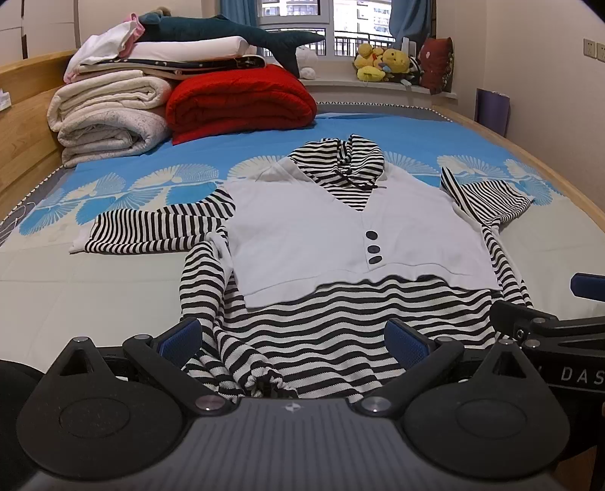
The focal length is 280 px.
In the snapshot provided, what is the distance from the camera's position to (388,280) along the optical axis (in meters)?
0.359

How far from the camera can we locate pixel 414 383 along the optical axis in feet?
0.219

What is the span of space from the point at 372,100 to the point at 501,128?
0.779m

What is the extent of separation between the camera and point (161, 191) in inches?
25.41

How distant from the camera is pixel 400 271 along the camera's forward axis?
36.9 centimetres

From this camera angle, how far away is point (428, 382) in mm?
67

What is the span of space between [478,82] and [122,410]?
6.550ft

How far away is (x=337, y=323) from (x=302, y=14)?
2.404 m

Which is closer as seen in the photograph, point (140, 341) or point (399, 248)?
point (140, 341)

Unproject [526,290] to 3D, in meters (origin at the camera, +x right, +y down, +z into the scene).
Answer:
(0.333, 0.063, 0.317)

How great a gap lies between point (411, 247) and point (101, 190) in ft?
2.760

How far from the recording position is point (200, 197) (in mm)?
608

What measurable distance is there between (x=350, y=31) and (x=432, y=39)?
0.838 meters

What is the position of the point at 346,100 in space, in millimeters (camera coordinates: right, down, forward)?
(249, -804, 1409)

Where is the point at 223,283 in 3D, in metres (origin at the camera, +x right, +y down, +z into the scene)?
(-0.095, 0.045, 0.326)

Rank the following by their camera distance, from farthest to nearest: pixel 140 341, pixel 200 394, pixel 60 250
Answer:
pixel 60 250 > pixel 140 341 > pixel 200 394

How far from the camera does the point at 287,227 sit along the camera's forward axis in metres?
0.478

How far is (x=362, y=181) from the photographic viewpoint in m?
0.616

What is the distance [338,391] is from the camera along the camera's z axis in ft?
0.802

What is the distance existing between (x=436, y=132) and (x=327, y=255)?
3.131 ft

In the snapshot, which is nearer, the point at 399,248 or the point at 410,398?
the point at 410,398

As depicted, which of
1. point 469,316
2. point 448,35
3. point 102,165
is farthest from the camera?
point 448,35

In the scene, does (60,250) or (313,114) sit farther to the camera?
(313,114)
